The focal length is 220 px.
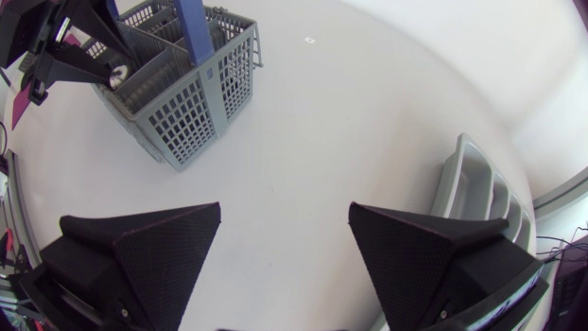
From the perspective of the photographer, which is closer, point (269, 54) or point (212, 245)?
point (212, 245)

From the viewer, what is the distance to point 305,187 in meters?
0.242

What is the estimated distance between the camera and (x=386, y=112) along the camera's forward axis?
30.9 centimetres

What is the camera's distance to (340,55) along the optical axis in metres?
0.351

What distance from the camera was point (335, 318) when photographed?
0.186 metres

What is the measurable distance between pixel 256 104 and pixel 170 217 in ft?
0.775

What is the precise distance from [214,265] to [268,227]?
7.1 centimetres

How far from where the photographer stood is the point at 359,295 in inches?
7.85

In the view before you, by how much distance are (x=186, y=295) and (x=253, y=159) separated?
0.189 m

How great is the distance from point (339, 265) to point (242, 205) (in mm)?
124

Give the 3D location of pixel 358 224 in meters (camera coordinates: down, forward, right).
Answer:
(0.027, 0.093, 0.030)

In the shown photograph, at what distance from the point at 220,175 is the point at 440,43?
24.16 inches

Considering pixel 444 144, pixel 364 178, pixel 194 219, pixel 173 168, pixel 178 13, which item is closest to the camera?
pixel 194 219

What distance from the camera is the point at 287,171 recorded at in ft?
0.808

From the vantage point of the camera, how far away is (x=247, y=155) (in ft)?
0.809

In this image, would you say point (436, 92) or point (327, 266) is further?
point (436, 92)

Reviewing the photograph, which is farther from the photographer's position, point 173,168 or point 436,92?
point 436,92

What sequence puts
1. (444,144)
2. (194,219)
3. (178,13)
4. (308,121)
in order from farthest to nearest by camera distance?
(444,144) → (308,121) → (178,13) → (194,219)

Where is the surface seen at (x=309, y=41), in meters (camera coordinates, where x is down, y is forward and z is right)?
(-0.232, 0.355, 0.031)

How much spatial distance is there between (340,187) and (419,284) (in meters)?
0.198

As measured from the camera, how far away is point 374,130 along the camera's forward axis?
0.289 m

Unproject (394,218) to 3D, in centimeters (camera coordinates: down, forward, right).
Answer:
(1.9, 6.8, 3.5)

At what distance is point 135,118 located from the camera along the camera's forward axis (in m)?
0.120
